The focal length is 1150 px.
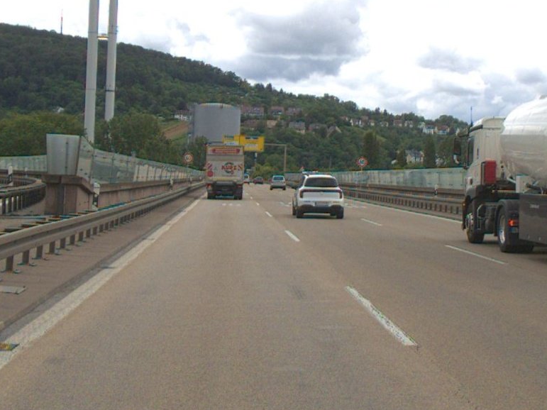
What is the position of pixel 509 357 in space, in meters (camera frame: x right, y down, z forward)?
(2.05, 1.26, 9.96)

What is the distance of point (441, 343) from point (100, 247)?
43.8 ft

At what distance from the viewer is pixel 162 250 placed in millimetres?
23622

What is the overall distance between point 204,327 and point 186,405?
159 inches

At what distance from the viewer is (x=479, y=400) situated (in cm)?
805

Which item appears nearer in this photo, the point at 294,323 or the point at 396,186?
the point at 294,323

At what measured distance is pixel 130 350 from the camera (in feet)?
33.6

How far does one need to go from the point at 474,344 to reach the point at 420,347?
57cm

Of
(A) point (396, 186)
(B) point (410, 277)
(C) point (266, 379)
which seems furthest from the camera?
(A) point (396, 186)

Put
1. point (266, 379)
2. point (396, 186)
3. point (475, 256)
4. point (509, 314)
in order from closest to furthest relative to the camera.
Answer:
point (266, 379) < point (509, 314) < point (475, 256) < point (396, 186)

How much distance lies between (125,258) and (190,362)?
1190 centimetres

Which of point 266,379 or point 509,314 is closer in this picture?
point 266,379

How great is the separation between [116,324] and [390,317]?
305 centimetres

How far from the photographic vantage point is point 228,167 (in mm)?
76116

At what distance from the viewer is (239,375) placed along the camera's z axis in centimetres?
901

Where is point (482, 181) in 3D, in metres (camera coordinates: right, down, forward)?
(5.20, -0.54, 28.42)

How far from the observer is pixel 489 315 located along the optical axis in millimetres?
13097

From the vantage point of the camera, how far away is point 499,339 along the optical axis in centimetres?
1104

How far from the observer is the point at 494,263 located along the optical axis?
21.5m

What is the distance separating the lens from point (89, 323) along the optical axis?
1207 cm

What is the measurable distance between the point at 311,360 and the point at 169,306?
167 inches

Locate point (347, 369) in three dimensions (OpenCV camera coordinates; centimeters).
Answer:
(60, 128, 934)
